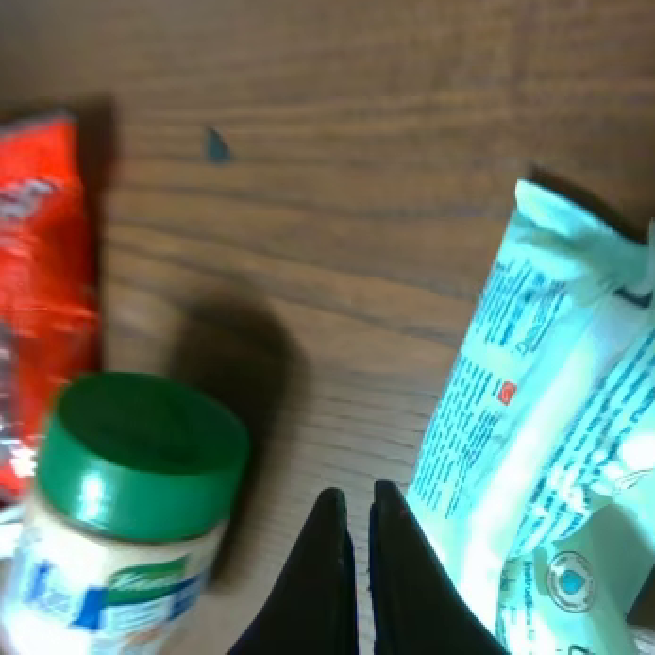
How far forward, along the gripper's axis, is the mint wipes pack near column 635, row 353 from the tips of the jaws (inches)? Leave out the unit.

1.8

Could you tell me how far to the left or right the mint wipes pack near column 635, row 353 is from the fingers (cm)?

right 6.3

